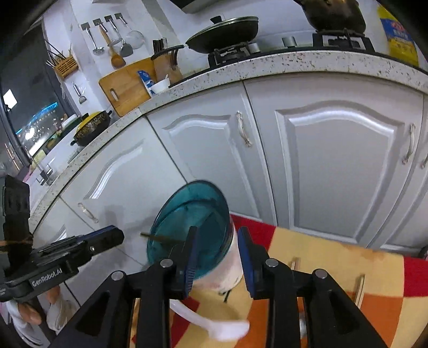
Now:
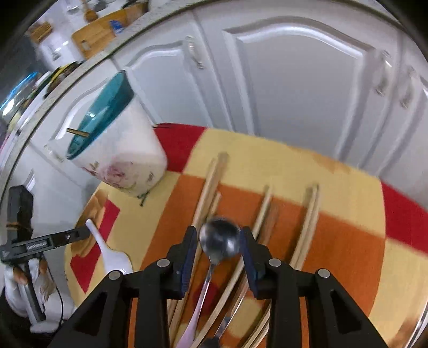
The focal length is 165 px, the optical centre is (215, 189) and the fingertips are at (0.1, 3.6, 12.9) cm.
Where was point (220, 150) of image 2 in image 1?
[292, 252]
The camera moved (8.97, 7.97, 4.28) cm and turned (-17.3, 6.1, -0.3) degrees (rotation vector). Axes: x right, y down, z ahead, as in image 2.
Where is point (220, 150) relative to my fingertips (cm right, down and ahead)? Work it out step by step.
In image 1: (292, 252)
Lens distortion: too large to triangulate
Estimated depth ~ 21.5 cm
Right of the camera = (x - centre x) * depth / focal length = (220 - 215) * 21.5 / 165 = 0.7 cm
Down from the camera = (y - centre y) * depth / focal length = (150 - 189) * 21.5 / 165 = -5.1 cm
From the fingertips = (right, down, depth) - fingertips = (0.7, -5.1, 21.5) - (0.1, 3.6, 12.9) = (0.6, -8.7, 8.6) cm
Between the fingers? no
